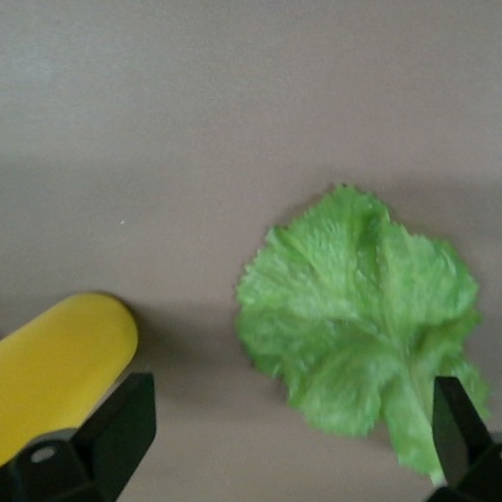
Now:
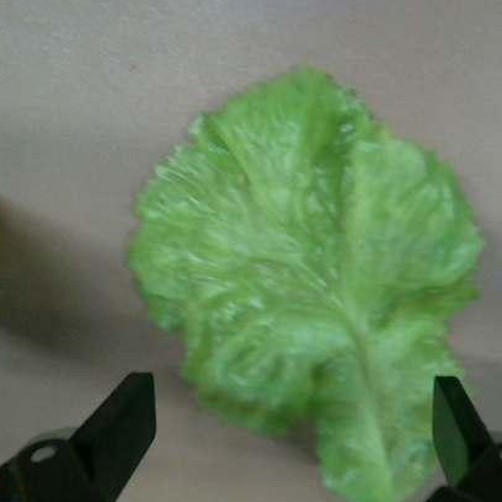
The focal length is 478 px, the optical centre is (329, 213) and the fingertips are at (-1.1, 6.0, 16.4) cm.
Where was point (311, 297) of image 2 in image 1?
[368, 338]
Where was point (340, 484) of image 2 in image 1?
[408, 459]
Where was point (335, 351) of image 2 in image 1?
[391, 373]
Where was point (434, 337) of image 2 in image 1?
[456, 353]
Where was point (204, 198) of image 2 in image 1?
[284, 284]
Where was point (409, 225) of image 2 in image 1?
[428, 286]
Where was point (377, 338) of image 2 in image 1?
[417, 359]
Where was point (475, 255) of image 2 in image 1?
[474, 295]
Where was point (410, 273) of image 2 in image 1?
[433, 315]
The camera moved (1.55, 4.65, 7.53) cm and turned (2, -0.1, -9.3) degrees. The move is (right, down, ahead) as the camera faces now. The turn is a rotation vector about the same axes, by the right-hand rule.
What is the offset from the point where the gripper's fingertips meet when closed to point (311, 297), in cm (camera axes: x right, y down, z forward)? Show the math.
Same point in image 1: (368, 338)
Lens distortion: small
With the camera's turn undone = (368, 338) rotated by (-2, 0.1, 9.3) degrees = (347, 361)
Shift in y = 361 - 297 = 64 px
Pixels from centre = 361 - 213 = 148 px
Depth = (focal length * move down - pixels from centre * move ahead) / shift = (478 * 4.65 - 148 * 7.53) / 64 = (2222.7 - 1114.44) / 64 = 1108.26 / 64 = 17.3 cm
Right of the camera = (x - centre x) * depth / focal length = (311 - 329) * 17.3 / 478 = -0.7 cm
Down from the camera = (y - centre y) * depth / focal length = (297 - 213) * 17.3 / 478 = 3.0 cm
Offset = (right, down, depth) - fingertips = (-0.7, 3.0, 17.3) - (-1.1, 6.0, 16.4) = (0.4, -3.0, 0.9) cm
Would the fingertips close on that exact spot? no
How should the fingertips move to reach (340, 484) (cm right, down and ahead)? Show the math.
Same point in image 1: (408, 459)
Lens distortion: small
With the camera's turn undone = (408, 459) rotated by (-2, 0.1, 9.3) degrees = (367, 490)
Shift in x = 367 - 340 = 27 px
Pixels from centre = 367 - 329 = 38 px
Depth = (focal length * move right - pixels from centre * move ahead) / shift = (478 * 1.55 - 38 * 7.53) / 27 = (740.9 - 286.14) / 27 = 454.76 / 27 = 16.8 cm
Right of the camera = (x - centre x) * depth / focal length = (340 - 329) * 16.8 / 478 = 0.4 cm
Down from the camera = (y - centre y) * depth / focal length = (484 - 213) * 16.8 / 478 = 9.5 cm
Offset = (right, down, depth) - fingertips = (0.4, 9.5, 16.8) - (-1.1, 6.0, 16.4) = (1.5, 3.5, 0.4) cm
Would the fingertips close on that exact spot? no
